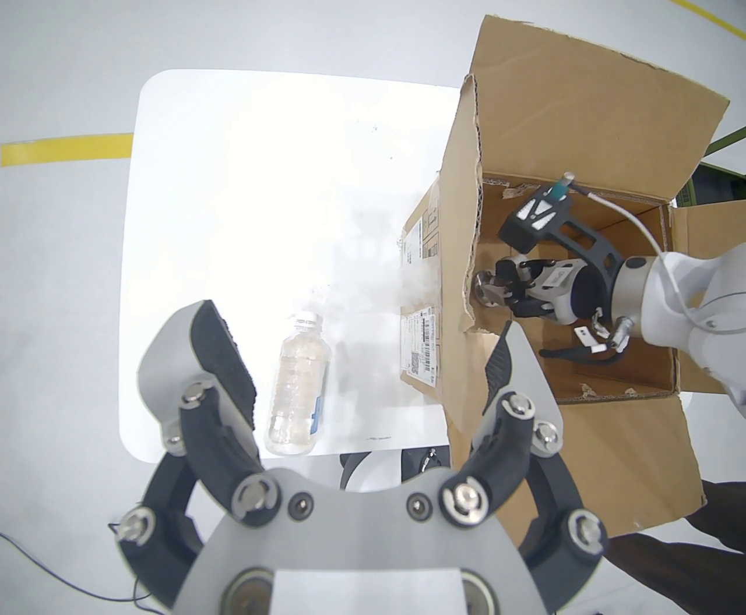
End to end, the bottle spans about 7.3in.
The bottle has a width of 2.6in.
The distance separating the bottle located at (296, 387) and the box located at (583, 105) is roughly 16.8in.
